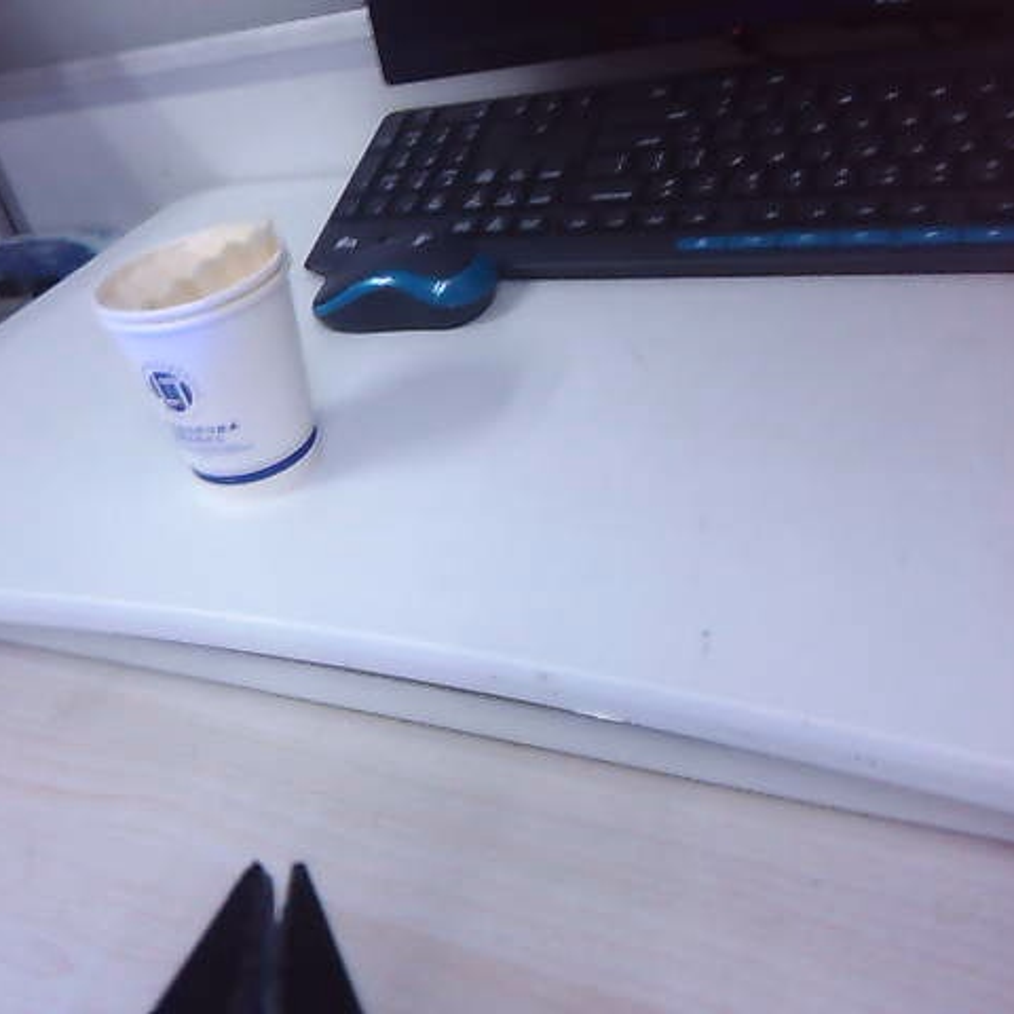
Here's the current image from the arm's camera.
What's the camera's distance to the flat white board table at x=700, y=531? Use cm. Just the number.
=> 31.8
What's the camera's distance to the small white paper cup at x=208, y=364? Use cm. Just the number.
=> 34.5
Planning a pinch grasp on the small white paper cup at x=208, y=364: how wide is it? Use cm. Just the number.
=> 6.0
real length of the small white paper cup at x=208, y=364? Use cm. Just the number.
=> 10.1
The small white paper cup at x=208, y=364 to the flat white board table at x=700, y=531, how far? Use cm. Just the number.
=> 18.0
